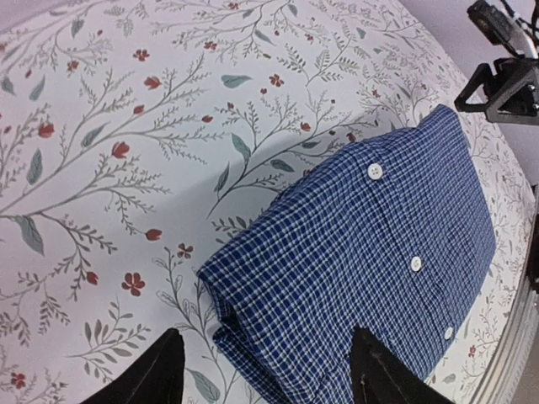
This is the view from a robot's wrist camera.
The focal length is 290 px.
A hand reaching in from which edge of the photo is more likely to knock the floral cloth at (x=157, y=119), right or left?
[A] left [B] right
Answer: [A]
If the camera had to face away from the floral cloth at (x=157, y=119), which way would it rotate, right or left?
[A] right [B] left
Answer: [A]
